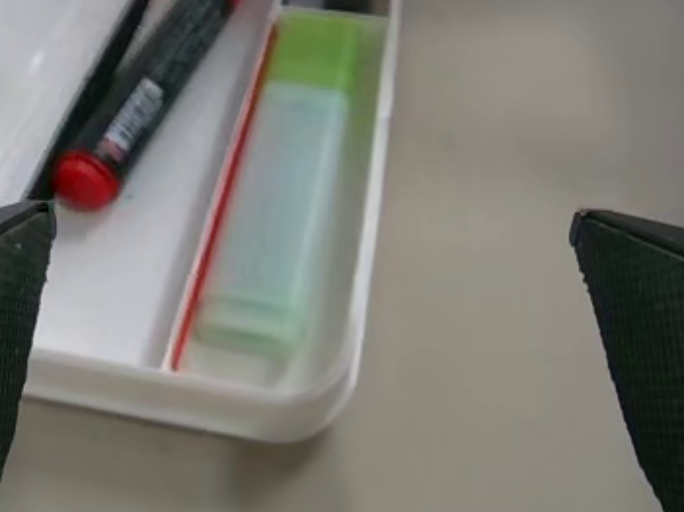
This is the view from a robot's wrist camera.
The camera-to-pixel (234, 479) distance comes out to 0.164 metres.
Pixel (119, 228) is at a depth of 0.201 metres.
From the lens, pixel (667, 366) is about 0.086 metres away.
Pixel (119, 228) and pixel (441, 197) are 0.088 metres apart.
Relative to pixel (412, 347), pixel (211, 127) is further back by 0.040 metres.
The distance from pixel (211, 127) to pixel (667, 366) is 0.167 metres.
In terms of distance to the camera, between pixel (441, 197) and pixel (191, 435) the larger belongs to pixel (441, 197).
